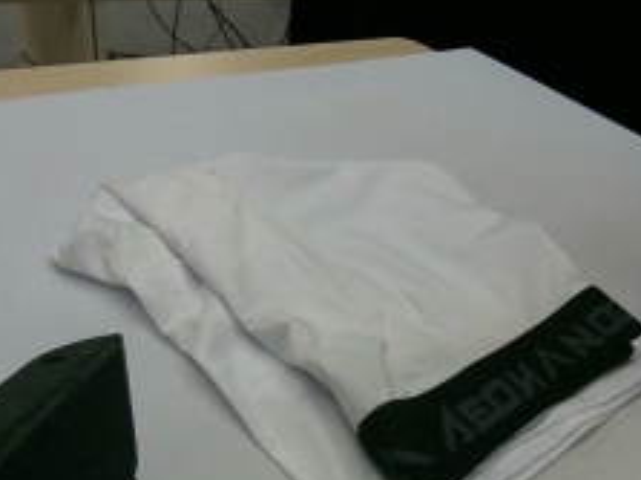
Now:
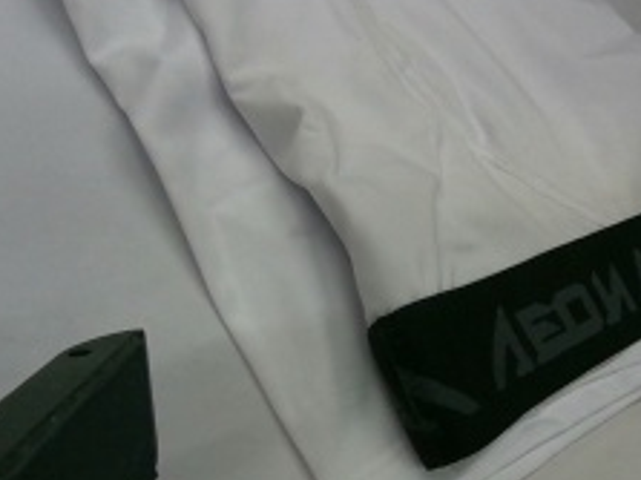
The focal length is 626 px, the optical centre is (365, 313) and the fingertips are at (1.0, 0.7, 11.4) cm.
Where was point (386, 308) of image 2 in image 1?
[362, 418]
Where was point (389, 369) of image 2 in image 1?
[373, 453]
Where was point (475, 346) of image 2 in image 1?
[427, 428]
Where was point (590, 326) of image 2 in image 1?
[512, 403]
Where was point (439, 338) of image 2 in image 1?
[400, 426]
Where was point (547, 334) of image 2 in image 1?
[481, 414]
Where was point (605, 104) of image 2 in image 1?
[493, 266]
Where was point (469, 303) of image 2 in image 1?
[420, 405]
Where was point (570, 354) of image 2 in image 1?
[501, 423]
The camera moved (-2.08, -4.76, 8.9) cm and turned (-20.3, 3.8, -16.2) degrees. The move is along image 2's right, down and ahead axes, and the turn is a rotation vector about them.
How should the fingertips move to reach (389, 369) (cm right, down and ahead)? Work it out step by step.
Same point in image 1: (373, 453)
Lens distortion: small
Corrected for the turn = (373, 453) rotated by (20.3, -3.8, 16.2) degrees = (324, 222)
Parallax in y = 222 - 369 = -147 px
Pixels from centre = 222 - 313 = -91 px
Depth = (focal length × move down - pixels from centre × move ahead) / parallax = (626 × (-4.76) - (-91) × 8.9) / (-147) = (-2979.76 - (-809.9)) / (-147) = -2169.86 / (-147) = 14.8 cm
Right of the camera = (x - centre x) × depth / focal length = (389 - 365) × 14.8 / 626 = 0.6 cm
Down from the camera = (y - centre y) × depth / focal length = (369 - 313) × 14.8 / 626 = 1.3 cm
From the fingertips = (right, down, depth) - fingertips = (0.6, 1.3, 14.8) - (1.0, 0.7, 11.4) = (-0.4, 0.6, 3.4) cm
Between the fingers? no
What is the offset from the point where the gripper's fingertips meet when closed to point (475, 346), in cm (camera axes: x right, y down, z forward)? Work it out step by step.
Same point in image 1: (427, 428)
Lens distortion: small
Corrected for the turn = (427, 428) rotated by (20.3, -3.8, 16.2) degrees = (382, 214)
Parallax in y = 214 - 346 = -132 px
Pixels from centre = 214 - 313 = -99 px
Depth = (focal length × move down - pixels from centre × move ahead) / parallax = (626 × (-4.76) - (-99) × 8.9) / (-132) = (-2979.76 - (-881.1)) / (-132) = -2098.66 / (-132) = 15.9 cm
Right of the camera = (x - centre x) × depth / focal length = (475 - 365) × 15.9 / 626 = 2.8 cm
Down from the camera = (y - centre y) × depth / focal length = (346 - 313) × 15.9 / 626 = 0.8 cm
From the fingertips = (right, down, depth) - fingertips = (2.8, 0.8, 15.9) - (1.0, 0.7, 11.4) = (1.8, 0.1, 4.5) cm
Between the fingers? no
